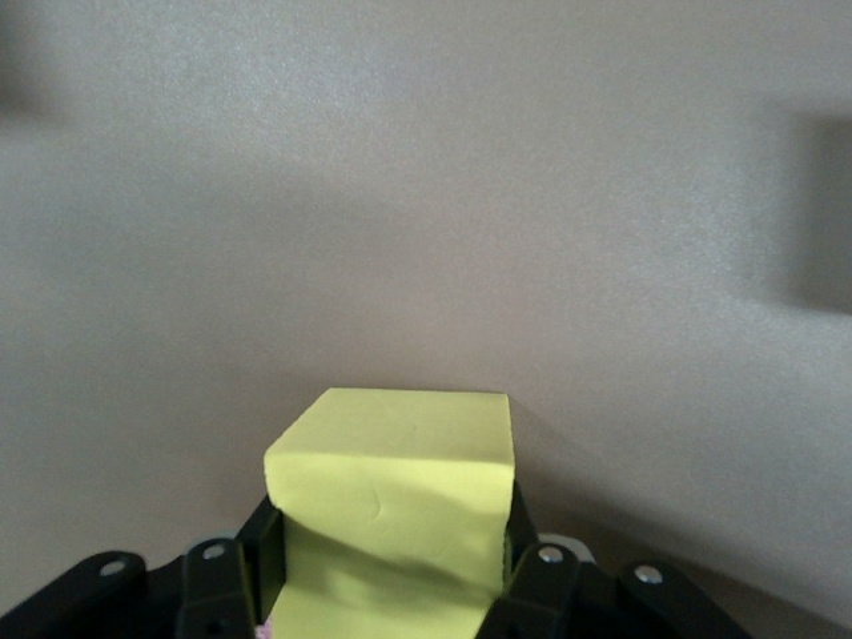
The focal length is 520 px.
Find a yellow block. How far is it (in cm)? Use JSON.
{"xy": [389, 482], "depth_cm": 12.6}
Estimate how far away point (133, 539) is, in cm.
20.5
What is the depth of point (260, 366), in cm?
18.8
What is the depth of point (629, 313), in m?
0.173
